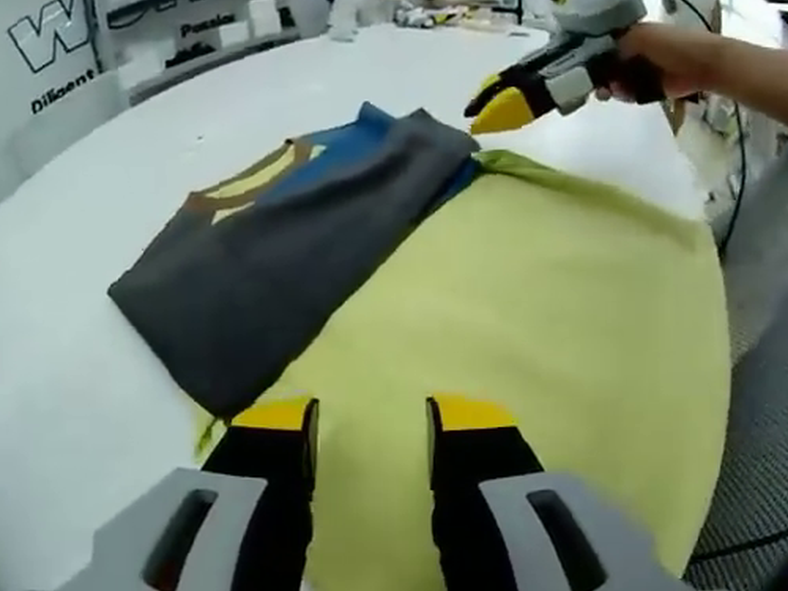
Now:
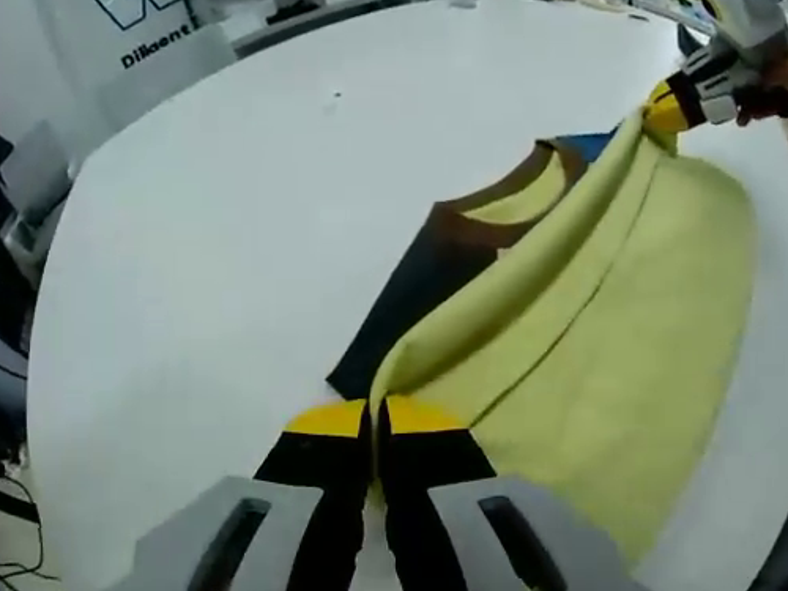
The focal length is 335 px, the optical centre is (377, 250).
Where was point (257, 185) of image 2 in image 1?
[129, 220]
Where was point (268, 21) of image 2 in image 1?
[167, 64]
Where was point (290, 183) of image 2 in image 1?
[153, 216]
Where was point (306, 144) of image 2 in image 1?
[170, 182]
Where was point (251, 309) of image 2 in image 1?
[116, 318]
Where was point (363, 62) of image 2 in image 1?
[232, 104]
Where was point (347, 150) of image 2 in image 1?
[200, 184]
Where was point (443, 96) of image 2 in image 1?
[289, 129]
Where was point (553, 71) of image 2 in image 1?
[402, 93]
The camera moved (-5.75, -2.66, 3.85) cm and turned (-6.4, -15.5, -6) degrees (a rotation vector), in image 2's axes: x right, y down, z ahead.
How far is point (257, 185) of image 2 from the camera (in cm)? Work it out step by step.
Match in image 1: (129, 220)
Lens distortion: too large to triangulate
Estimated depth ≈ 27.9 cm
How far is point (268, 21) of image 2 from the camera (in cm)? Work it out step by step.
Match in image 1: (167, 64)
Lens distortion: too large to triangulate
Estimated depth ≈ 165.1 cm
